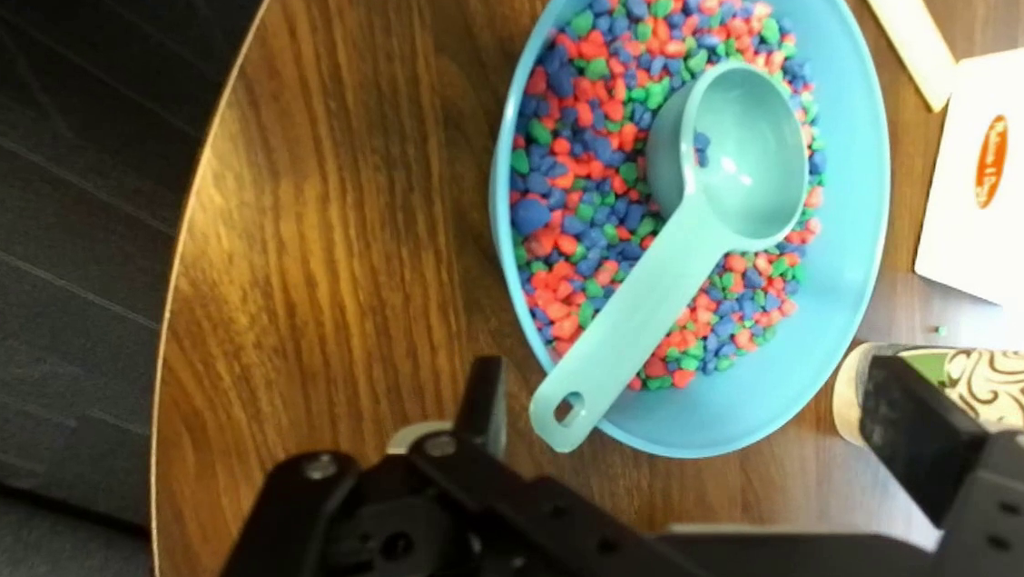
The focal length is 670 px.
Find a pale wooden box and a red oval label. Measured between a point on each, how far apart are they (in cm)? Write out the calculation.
Pale wooden box: at (961, 242), depth ≈ 38.3 cm
Red oval label: at (991, 162), depth ≈ 37.6 cm
Gap in the image plane ≈ 4.6 cm
Depth gap = 38.3 - 37.6 = 0.7 cm
Total distance = √(gap in the image plane² + depth gap²) = √(4.6² + 0.7²) = 4.7 cm
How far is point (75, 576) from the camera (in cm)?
81.0
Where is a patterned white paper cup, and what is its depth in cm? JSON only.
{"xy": [1020, 387], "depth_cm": 29.7}
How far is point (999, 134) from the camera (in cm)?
37.5
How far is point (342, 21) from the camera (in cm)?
20.7
